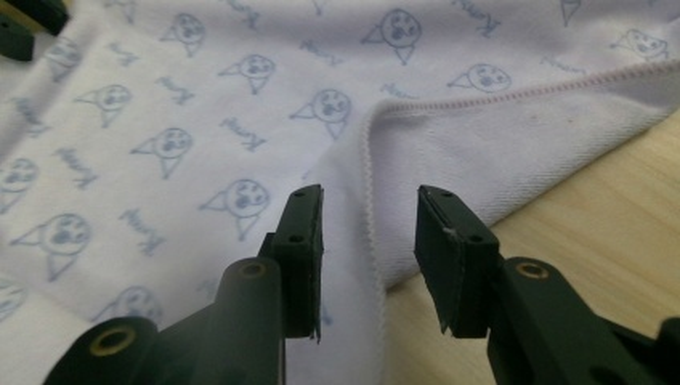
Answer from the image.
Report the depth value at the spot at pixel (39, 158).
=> approximately 17.2 cm
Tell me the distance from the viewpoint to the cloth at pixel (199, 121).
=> approximately 17.5 cm
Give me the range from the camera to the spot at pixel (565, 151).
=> approximately 14.9 cm
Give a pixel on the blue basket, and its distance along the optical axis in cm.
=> no blue basket in this image
